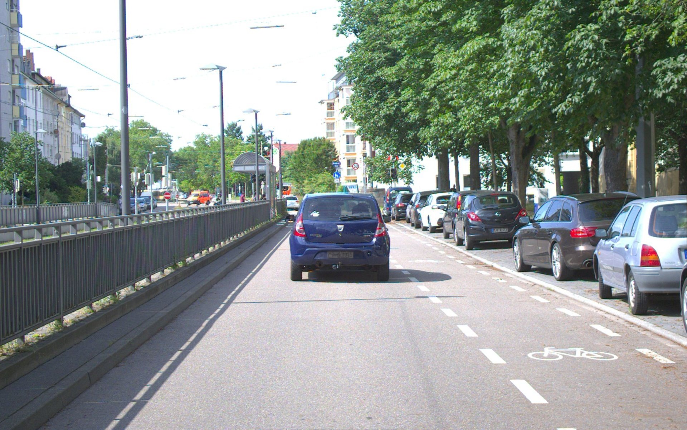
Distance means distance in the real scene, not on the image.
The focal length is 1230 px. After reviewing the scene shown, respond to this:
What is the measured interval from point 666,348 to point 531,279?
982cm

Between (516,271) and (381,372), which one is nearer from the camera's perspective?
(381,372)

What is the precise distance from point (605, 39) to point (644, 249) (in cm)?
1030

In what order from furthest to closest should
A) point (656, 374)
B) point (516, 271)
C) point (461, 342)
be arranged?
point (516, 271) > point (461, 342) > point (656, 374)

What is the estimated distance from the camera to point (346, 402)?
8859 millimetres

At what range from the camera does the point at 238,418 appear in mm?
8217

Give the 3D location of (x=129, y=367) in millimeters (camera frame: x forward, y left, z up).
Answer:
(10625, 1833, -1344)

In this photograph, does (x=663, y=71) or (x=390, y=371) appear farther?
(x=663, y=71)

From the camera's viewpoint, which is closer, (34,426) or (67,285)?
(34,426)

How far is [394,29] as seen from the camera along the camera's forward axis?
6020 cm

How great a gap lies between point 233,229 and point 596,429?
21.6 metres

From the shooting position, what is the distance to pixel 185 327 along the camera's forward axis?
45.0 feet

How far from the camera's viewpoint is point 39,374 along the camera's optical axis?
9.35 m

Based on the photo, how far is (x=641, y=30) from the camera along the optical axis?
2449cm

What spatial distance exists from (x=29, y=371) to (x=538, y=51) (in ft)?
63.9

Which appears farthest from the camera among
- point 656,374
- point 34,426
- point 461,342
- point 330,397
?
point 461,342

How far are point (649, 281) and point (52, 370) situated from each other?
7.48 metres

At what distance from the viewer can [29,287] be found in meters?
9.86

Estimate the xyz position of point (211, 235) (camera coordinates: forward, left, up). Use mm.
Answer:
(24006, 2543, -476)

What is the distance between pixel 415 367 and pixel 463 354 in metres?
1.01

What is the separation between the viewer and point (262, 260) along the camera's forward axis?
87.8 ft

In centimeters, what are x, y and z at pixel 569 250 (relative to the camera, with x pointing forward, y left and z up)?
(2033, -378, -65)

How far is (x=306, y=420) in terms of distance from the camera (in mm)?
8217
